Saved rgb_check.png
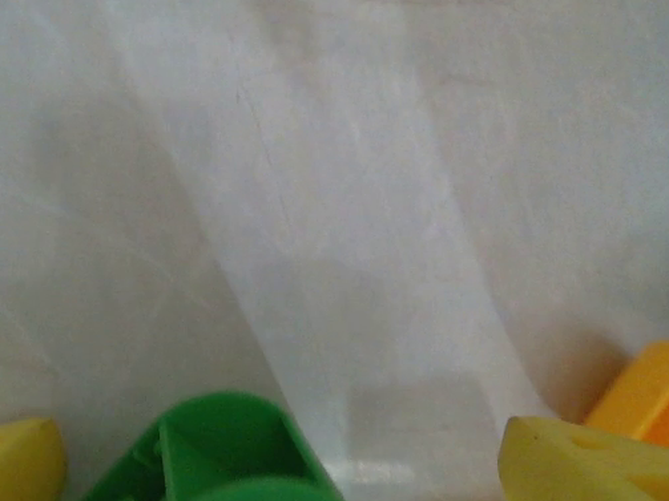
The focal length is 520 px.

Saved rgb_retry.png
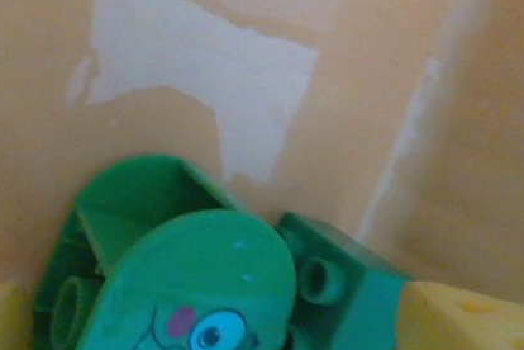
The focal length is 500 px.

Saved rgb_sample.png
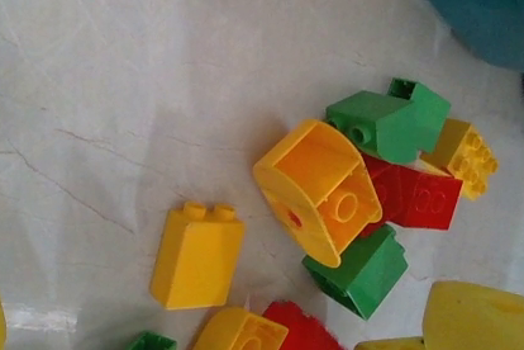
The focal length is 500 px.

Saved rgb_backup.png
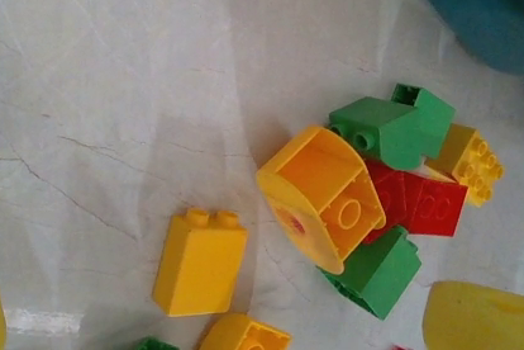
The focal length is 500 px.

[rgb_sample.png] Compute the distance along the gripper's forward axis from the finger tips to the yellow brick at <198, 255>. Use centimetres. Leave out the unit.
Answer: 9.2
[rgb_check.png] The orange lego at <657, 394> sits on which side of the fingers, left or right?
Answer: right
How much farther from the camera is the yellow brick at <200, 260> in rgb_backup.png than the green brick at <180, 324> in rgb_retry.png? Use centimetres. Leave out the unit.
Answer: 12.0
